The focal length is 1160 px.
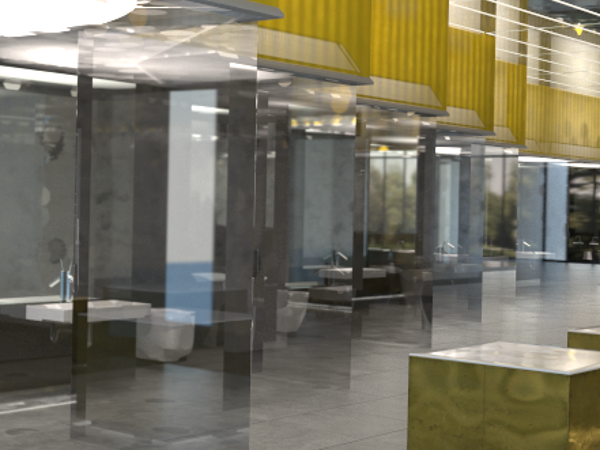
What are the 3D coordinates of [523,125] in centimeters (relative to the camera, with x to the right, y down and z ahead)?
(535, -244, 2951)

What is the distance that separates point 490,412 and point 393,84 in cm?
1015

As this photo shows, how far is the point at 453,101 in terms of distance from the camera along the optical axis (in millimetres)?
23348

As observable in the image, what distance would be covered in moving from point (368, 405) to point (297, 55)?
4155 millimetres

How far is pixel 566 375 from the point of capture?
28.4 feet

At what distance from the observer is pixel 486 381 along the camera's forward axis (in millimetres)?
8997

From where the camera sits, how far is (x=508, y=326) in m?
24.0

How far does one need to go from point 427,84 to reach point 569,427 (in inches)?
445

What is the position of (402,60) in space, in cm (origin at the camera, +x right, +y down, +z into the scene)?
(156, -259, 1865)

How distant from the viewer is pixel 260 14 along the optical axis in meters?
9.55

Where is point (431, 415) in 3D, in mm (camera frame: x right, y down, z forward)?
(981, 1468, 9255)

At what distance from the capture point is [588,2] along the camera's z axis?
20.7 m

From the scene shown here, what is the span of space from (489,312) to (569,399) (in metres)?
18.9

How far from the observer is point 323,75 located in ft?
46.1

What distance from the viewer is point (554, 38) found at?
2501 cm

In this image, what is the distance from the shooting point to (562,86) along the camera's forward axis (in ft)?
113
